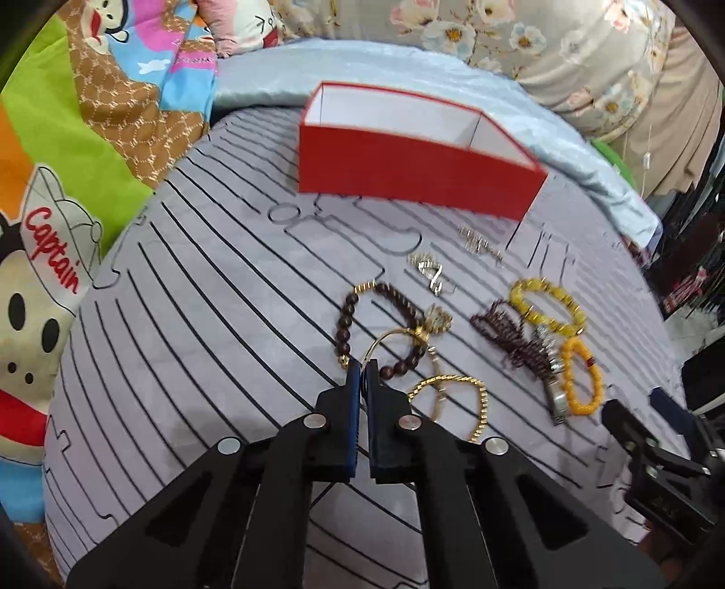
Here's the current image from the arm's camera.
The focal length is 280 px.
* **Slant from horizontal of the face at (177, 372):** 0 deg
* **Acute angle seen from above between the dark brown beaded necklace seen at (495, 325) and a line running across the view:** 49 deg
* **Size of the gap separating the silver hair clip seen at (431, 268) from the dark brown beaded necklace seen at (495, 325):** 2.3 cm
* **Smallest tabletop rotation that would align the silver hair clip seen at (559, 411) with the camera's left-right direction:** 82 deg
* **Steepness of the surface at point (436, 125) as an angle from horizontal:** 85 deg
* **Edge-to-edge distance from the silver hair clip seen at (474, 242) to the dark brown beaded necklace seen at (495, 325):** 5.5 cm
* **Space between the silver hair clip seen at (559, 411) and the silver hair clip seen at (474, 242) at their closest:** 6.9 cm
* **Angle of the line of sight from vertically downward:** 35 deg
